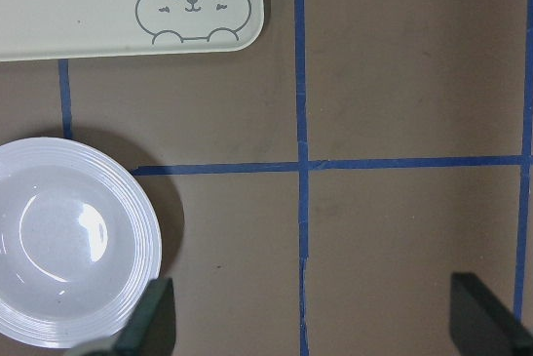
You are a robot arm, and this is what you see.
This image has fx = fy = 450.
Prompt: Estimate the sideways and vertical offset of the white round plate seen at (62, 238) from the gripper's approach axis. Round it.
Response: Shift 24 cm left and 9 cm down.

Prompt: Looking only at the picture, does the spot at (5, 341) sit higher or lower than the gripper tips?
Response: In the picture, the spot at (5, 341) appears lower than the gripper tips.

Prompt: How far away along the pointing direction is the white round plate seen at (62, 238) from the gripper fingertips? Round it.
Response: Still 31 cm.

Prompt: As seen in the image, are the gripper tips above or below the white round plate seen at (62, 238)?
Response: In the image, the gripper tips are below the white round plate seen at (62, 238).

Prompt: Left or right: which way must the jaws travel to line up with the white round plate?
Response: Left.

